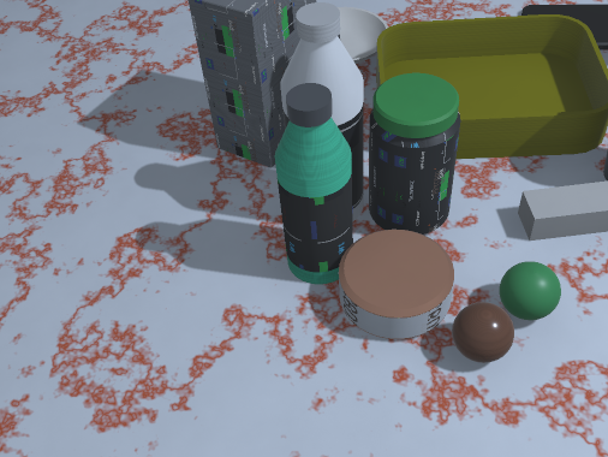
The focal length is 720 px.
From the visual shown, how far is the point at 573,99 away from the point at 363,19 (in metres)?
0.24

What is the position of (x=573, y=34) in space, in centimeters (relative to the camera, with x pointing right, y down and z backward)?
(26.6, -19.1, -73.0)

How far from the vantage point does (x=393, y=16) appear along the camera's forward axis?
0.83m

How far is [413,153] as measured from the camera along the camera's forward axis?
530mm

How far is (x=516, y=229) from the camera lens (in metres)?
0.60

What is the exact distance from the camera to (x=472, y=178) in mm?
644

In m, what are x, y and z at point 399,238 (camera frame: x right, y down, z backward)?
(0.073, 0.008, -0.554)

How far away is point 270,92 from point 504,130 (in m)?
0.20

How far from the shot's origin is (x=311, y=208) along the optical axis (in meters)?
0.51

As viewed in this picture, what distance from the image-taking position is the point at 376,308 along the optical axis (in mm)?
511

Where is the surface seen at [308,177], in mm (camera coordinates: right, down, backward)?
(3, -34, -491)

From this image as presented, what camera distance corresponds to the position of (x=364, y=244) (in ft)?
1.81

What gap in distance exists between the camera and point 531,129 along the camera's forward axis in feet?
2.09

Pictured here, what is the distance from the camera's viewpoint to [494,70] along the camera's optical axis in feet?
2.45
